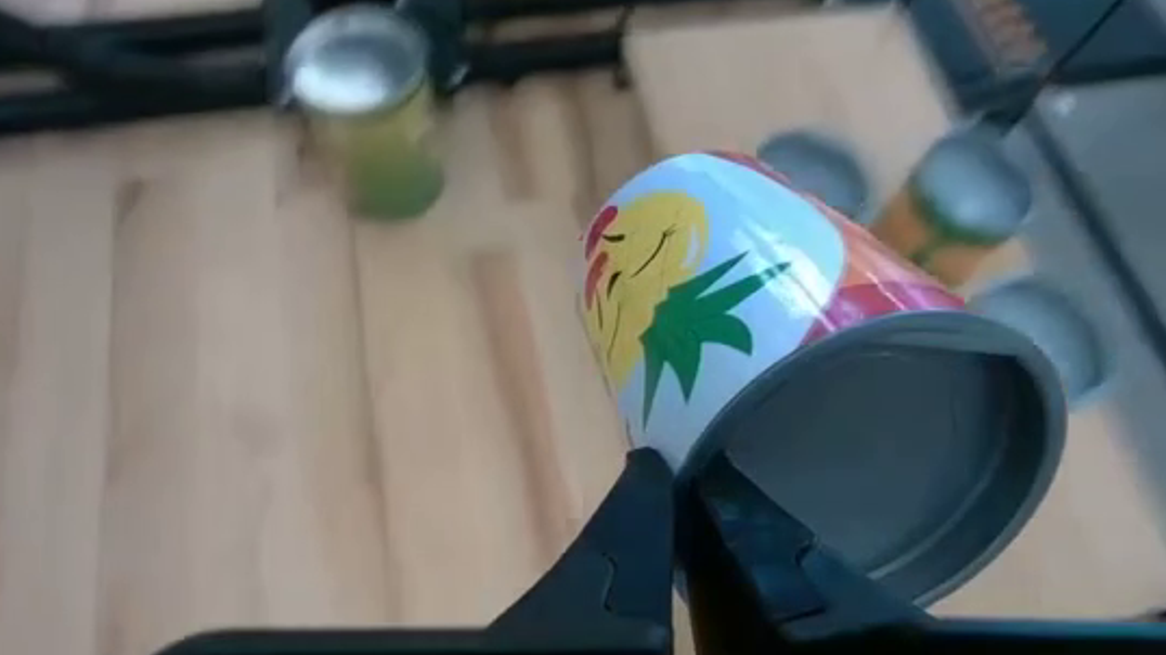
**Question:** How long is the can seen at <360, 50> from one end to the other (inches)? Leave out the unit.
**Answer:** 4.5

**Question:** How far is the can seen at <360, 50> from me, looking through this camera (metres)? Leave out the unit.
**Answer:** 0.367

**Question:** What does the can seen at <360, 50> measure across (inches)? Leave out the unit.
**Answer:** 2.5

